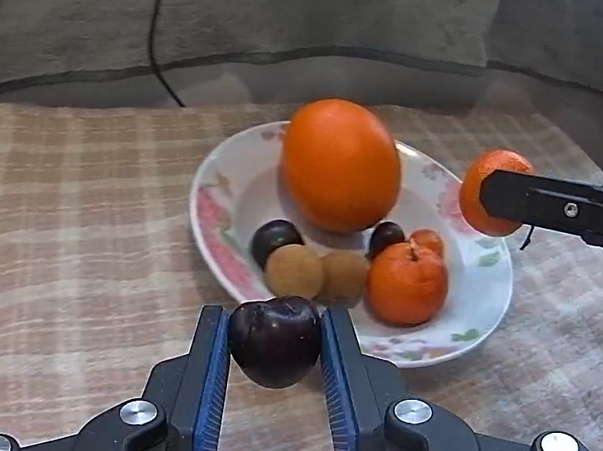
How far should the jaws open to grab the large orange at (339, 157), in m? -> Best guess: 0.065 m.
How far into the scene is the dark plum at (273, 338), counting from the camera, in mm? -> Around 110 mm.
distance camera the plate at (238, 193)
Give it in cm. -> The plate at (238, 193) sits about 26.4 cm away.
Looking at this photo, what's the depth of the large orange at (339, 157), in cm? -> Looks like 24.6 cm.
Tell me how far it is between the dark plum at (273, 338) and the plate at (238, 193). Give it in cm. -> Roughly 16.0 cm.
